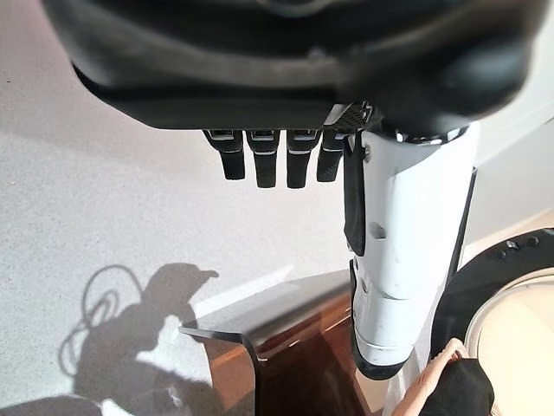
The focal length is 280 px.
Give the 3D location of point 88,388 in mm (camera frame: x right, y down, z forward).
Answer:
(-339, 318, 481)

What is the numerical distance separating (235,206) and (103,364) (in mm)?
418

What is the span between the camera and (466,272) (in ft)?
1.54

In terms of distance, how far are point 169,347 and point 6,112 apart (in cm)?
61.4

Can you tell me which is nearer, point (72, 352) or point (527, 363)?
point (527, 363)

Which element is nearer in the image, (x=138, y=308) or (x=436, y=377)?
(x=436, y=377)

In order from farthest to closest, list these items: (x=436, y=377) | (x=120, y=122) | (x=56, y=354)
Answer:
1. (x=120, y=122)
2. (x=56, y=354)
3. (x=436, y=377)

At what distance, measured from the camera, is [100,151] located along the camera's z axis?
0.65m

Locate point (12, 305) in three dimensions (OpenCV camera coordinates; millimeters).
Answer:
(-467, 173, 476)

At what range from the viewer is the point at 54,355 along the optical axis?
476mm

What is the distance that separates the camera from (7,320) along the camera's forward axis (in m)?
0.47

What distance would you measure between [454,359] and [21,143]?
2.822 ft

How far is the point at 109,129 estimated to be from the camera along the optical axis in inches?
27.02

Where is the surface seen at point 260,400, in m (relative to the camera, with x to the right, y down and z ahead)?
(-0.025, 0.193, 0.276)

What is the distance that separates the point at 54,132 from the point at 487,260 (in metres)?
0.90

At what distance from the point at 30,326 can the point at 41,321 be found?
1.6cm

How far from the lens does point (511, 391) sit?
13.88 inches

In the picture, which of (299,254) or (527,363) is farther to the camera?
(299,254)

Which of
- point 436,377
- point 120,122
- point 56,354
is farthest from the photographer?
point 120,122

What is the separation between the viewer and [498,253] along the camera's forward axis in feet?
1.44

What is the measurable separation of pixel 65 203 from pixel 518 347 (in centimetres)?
80.6

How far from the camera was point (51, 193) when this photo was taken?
0.57 meters

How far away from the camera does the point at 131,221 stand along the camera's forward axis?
615 millimetres
